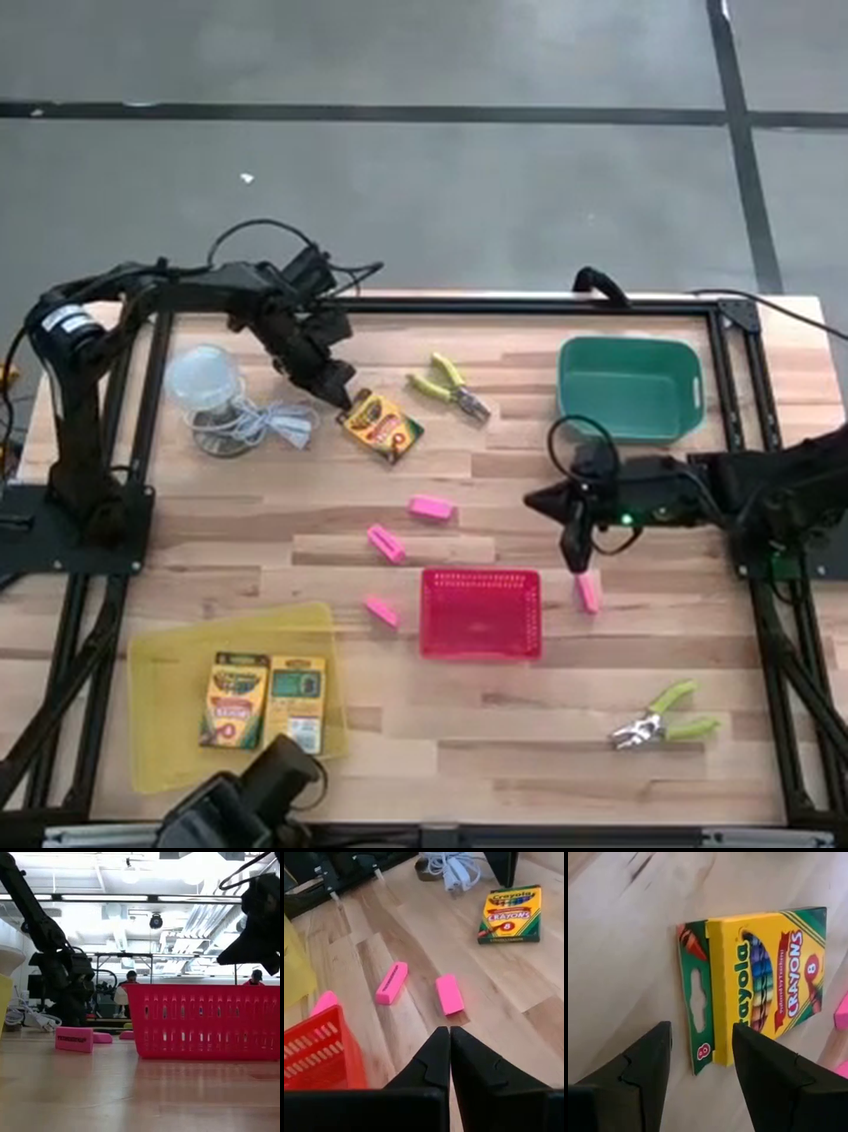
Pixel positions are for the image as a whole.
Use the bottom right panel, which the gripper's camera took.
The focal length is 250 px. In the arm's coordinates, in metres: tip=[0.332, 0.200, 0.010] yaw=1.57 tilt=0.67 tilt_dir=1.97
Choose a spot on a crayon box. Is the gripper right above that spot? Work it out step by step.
Crayon box: pixel (771, 980)
Going straight down, the gripper lands at: (696, 1036)
Gap right in the image: about 0.040 m
Gap up in the image: about 0.024 m
Image right, in the arm's axes = (cos(yaw), sin(yaw)) = (cos(1.57), sin(1.57)) = (0.001, 1.000)
Image up, in the arm's axes = (-sin(yaw), cos(yaw)) = (-1.000, 0.001)
Move = gap right * image right + gap up * image up = 0.040 * (0.001, 1.000) + 0.024 * (-1.000, 0.001) = (-0.024, 0.040) m
New position = tip + move = (0.332, 0.200) + (-0.024, 0.040) = (0.308, 0.240) m
Distance to move = sqrt((-0.024)^2 + 0.040^2) = 0.047 m
Lined up (within 0.02 m)? 0.047 >= 0.02, so no
